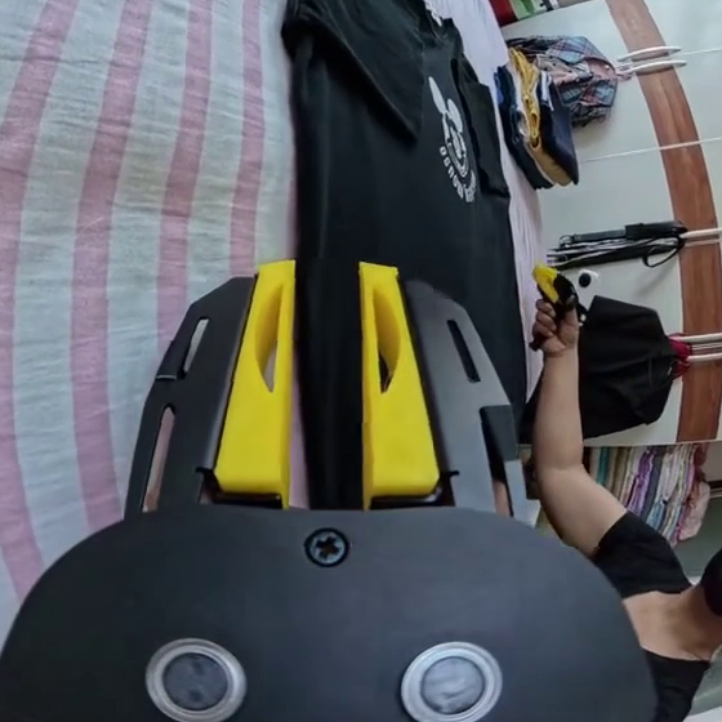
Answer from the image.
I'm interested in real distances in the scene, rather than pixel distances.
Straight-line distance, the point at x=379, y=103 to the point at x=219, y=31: 0.15 meters.
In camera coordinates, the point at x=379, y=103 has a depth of 0.24 meters.
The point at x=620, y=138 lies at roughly 1.32 meters from the camera.
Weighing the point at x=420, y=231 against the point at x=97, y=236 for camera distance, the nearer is the point at x=97, y=236.
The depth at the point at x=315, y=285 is 0.20 meters.
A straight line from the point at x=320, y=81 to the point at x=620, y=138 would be 1.95 meters long.
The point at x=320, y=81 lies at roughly 0.18 meters from the camera.
